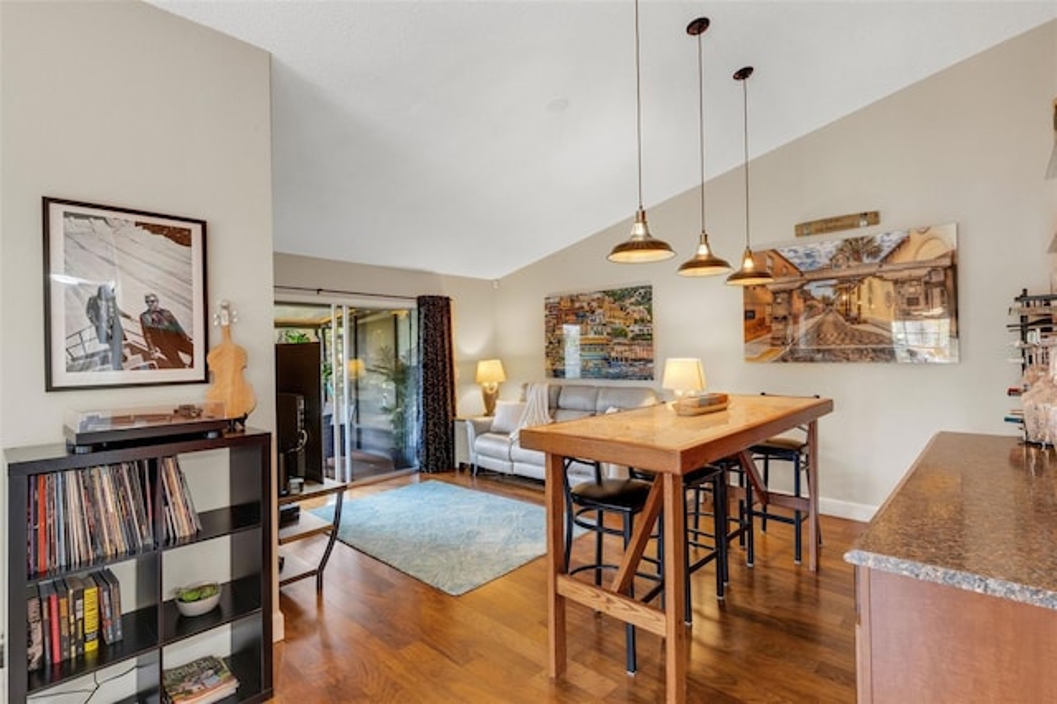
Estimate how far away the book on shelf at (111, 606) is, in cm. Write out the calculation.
Edge pixels: (108, 568), (114, 642)
Physical size ≈ 26.8 cm
Size in pixels = sqrt((114 - 108)^2 + (642 - 568)^2) = 74 px
Focal length ≈ 510 px
Depth = focal length * physical size / size in pixels = 510 * 26.8 / 74 = 184.7 cm
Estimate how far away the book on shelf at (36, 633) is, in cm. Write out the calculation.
Edge pixels: (35, 586), (35, 670)
Physical size ≈ 27.8 cm
Size in pixels = 670 - 586 = 84 px
Depth = focal length * physical size / size in pixels = 510 * 27.8 / 84 = 168.8 cm
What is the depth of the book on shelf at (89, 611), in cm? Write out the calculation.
Edge pixels: (90, 578), (90, 654)
Physical size ≈ 26.8 cm
Size in pixels = 654 - 578 = 76 px
Depth = focal length * physical size / size in pixels = 510 * 26.8 / 76 = 179.8 cm
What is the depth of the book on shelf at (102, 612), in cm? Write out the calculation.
Edge pixels: (97, 571), (110, 643)
Physical size ≈ 26.0 cm
Size in pixels = sqrt((110 - 97)^2 + (643 - 571)^2) = 73 px
Depth = focal length * physical size / size in pixels = 510 * 26.0 / 73 = 181.6 cm
